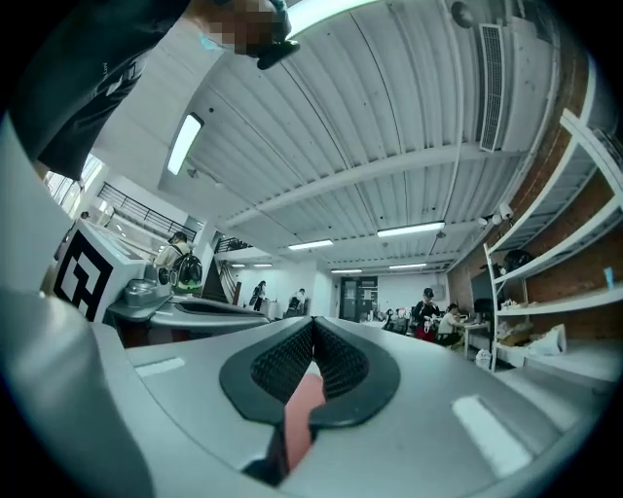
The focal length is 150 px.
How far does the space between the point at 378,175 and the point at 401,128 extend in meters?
0.626

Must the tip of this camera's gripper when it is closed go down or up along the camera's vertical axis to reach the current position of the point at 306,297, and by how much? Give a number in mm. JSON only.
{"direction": "down", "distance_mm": 1706}

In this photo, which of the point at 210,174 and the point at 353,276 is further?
the point at 353,276

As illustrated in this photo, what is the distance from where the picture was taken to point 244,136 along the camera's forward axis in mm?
1529

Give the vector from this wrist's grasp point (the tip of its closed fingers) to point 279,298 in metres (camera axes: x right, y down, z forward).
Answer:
(-1.175, 1.835, 4.855)

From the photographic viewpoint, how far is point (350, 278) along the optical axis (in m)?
5.426

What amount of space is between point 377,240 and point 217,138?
3839 millimetres

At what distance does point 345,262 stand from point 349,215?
2.852 metres

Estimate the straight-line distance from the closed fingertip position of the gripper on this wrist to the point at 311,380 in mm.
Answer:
606

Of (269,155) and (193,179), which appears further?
(193,179)

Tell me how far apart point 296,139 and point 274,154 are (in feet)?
1.272

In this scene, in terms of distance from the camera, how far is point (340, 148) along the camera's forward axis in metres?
1.609

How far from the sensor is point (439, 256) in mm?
4005

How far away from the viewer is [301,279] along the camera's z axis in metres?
5.037

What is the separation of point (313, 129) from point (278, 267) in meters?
4.721

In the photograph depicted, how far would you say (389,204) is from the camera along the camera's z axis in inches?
95.81

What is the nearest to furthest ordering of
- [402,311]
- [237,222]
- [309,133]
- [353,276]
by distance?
[309,133], [237,222], [402,311], [353,276]

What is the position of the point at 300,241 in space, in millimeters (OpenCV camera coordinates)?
(-391, -96, 4404)

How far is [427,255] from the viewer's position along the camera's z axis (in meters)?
4.093

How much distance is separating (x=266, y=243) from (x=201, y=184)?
268.0cm

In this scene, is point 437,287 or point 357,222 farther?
point 437,287

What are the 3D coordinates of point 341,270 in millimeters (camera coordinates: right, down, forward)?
(1029, 962, 5321)

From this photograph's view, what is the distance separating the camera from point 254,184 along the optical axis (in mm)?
2357

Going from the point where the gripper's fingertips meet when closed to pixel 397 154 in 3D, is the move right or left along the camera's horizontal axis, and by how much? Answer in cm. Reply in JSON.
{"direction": "right", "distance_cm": 107.1}

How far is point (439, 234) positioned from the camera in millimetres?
2359

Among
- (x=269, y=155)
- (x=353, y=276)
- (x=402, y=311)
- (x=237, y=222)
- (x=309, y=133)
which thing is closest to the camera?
(x=309, y=133)

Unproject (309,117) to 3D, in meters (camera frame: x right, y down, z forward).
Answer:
(-0.046, -1.386, 1.298)
